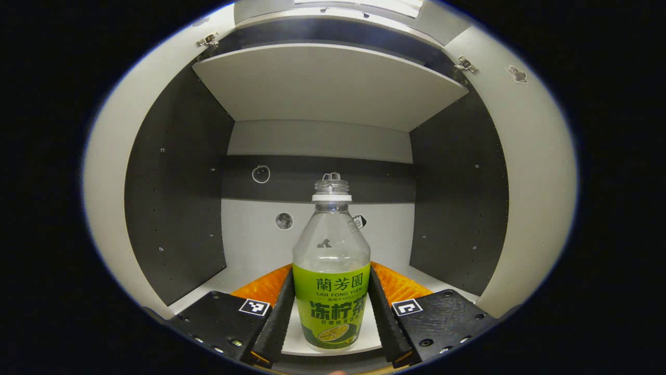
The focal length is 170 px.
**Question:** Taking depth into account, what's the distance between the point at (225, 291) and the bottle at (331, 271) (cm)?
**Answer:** About 29.2 cm

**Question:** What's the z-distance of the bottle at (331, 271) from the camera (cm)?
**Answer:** About 9.0 cm

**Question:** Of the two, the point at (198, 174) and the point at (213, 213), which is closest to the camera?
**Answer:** The point at (198, 174)

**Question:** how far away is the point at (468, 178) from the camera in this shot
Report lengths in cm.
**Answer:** About 21.5 cm

